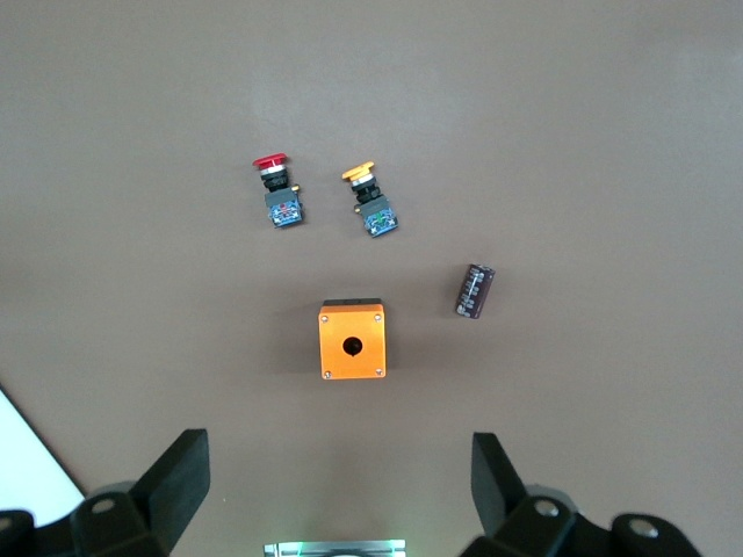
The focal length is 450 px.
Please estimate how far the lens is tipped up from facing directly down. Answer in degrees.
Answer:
12
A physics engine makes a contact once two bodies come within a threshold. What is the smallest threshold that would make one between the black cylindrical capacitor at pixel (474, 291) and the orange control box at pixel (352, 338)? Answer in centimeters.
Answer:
9.1
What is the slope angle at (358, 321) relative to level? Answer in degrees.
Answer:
3
